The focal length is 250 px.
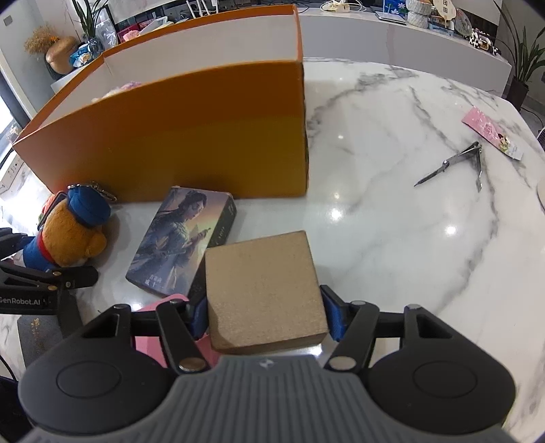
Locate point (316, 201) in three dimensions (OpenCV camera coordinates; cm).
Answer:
(3.9, -2.3, 20.3)

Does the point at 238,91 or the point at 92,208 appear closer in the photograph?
the point at 238,91

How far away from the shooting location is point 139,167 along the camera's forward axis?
7.19 inches

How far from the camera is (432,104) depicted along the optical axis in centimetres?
26.2

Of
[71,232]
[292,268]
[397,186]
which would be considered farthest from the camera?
[397,186]

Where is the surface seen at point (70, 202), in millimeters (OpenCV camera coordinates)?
(-164, -23, 163)

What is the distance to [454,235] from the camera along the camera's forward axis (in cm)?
17.0

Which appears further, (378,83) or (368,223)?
(378,83)

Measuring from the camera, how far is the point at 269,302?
0.109m

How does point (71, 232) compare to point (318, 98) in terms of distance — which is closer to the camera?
point (71, 232)

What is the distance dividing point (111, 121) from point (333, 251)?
183mm

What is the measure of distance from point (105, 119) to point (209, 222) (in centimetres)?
10.8

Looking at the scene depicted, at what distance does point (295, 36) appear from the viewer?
24.9 cm

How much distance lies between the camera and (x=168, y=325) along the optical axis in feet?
0.246

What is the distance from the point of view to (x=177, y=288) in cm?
15.3

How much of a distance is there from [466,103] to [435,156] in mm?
186

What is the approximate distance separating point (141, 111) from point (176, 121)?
0.97 inches

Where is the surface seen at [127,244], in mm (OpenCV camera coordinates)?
(-127, 14, 205)

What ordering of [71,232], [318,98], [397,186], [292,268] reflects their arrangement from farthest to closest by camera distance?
[318,98]
[397,186]
[71,232]
[292,268]

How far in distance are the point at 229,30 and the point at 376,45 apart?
3.740ft

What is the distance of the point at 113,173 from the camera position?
189 mm

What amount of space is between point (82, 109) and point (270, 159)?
5.60 inches

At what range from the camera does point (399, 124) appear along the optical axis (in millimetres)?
243
